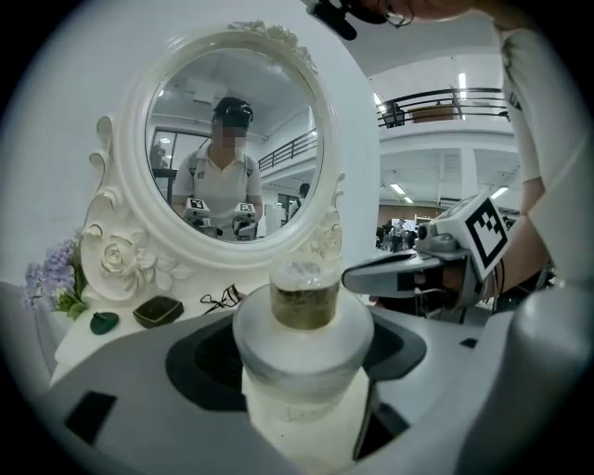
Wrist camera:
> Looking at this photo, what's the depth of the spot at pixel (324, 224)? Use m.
0.43 m
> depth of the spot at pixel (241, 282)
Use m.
0.28 m
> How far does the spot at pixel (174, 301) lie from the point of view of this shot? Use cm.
18 cm
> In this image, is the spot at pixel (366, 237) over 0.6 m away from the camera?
yes
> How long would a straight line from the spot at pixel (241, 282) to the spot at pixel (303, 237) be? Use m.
0.19 m
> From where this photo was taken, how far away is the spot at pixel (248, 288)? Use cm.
29 cm
